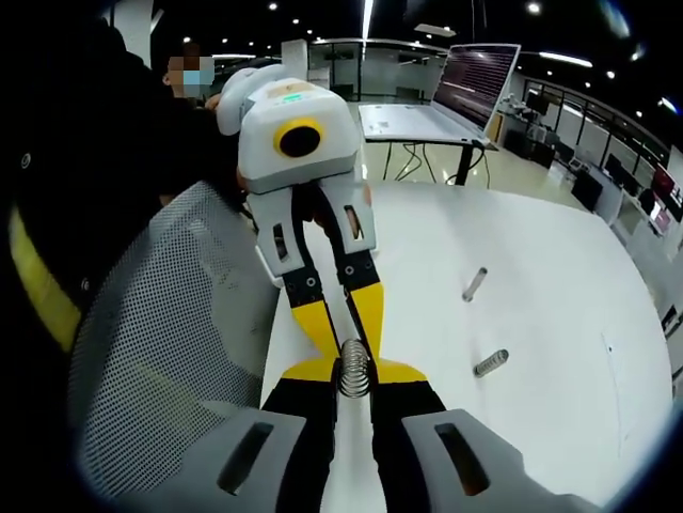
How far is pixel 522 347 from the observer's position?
0.22m

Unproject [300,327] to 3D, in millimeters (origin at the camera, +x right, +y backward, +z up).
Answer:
(-60, -262, -79)

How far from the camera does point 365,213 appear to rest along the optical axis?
0.15 m

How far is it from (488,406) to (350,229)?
0.797 ft

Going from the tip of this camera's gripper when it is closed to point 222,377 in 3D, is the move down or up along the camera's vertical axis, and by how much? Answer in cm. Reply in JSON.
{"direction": "down", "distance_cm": 6.2}

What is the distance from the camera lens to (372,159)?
2.52 metres

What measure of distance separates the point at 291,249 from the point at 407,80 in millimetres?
6004

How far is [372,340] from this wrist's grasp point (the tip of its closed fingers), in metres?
0.02

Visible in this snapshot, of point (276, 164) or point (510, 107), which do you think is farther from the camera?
point (510, 107)

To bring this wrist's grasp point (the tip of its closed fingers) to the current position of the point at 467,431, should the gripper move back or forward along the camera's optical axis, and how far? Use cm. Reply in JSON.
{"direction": "back", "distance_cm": 8.1}

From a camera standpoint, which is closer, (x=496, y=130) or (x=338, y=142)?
(x=338, y=142)

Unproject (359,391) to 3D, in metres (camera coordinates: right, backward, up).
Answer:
(0.005, -0.103, -0.067)

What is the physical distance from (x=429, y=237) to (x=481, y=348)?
20.5 cm

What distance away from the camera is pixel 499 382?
198 millimetres

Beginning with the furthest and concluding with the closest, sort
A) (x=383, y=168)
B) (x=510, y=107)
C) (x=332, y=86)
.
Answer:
(x=332, y=86) → (x=510, y=107) → (x=383, y=168)

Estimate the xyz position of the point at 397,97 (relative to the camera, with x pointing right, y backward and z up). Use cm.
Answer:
(116.1, -441.1, 402.3)

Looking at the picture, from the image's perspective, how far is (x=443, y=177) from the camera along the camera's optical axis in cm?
222.9

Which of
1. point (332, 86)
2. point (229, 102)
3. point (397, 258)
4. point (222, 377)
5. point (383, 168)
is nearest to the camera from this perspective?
point (229, 102)

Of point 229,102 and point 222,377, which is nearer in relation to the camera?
point 229,102

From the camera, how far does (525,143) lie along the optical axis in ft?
10.05

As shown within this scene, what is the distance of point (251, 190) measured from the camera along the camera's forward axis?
13.7 centimetres

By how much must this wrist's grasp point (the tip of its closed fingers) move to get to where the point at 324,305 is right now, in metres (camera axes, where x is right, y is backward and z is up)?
(-0.019, -0.009, 0.036)

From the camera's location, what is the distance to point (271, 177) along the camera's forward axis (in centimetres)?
12.9

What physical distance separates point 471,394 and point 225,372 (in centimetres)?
27.1

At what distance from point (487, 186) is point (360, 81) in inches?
172.84

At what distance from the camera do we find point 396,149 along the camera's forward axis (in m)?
2.83

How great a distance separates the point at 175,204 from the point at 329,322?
20.1 centimetres
